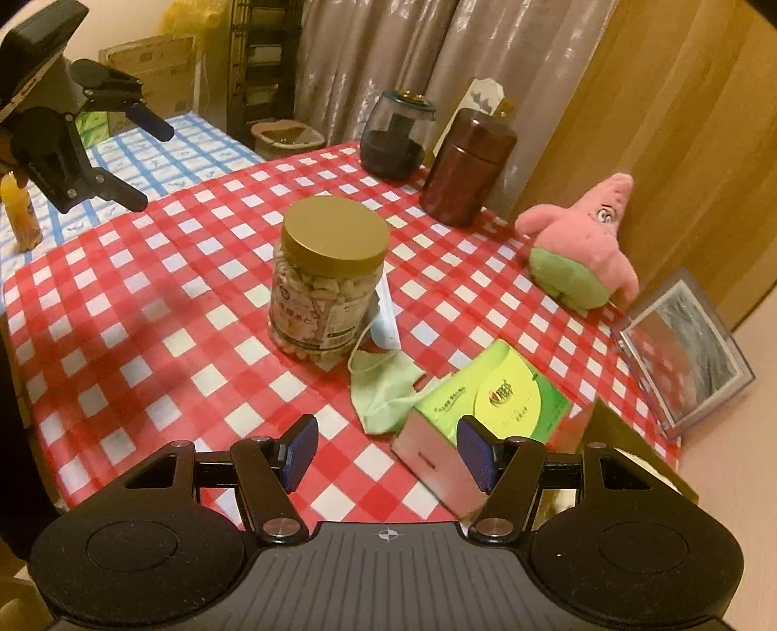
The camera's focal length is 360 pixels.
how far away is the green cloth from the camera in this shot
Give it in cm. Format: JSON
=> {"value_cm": 34.1}
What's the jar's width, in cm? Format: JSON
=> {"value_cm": 9.3}
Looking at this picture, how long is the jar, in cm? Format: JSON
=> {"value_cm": 16.5}
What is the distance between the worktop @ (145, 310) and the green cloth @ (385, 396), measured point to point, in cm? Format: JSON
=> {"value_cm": 27.6}
